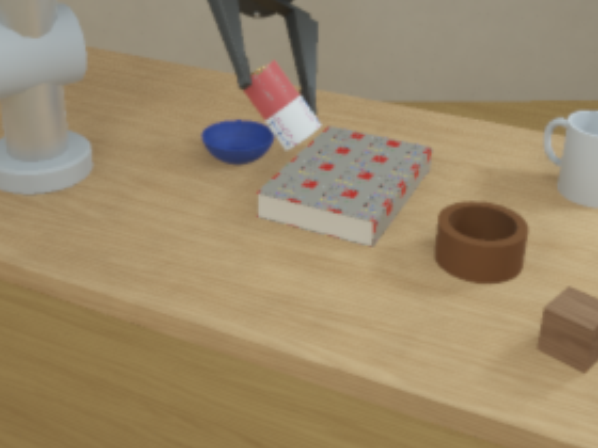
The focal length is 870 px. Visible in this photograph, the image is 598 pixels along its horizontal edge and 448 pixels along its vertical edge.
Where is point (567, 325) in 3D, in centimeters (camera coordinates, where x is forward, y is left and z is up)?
(83.5, -25.1, -9.3)

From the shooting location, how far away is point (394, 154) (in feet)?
3.81

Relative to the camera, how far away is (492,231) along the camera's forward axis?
1.03 m

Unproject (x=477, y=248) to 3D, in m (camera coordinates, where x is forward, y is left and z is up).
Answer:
(0.945, -0.192, -0.025)

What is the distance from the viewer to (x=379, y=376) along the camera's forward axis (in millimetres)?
832

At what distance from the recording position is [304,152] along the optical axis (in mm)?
1160

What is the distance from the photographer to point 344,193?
106.5 centimetres

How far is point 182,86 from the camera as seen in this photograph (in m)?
1.45

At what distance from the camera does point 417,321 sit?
906mm

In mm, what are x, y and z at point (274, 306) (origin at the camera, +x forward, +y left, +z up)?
(921, 26, -84)

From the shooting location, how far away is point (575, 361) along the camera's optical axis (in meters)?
0.84

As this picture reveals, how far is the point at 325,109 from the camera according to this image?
1.37 meters

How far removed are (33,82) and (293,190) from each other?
0.35 m
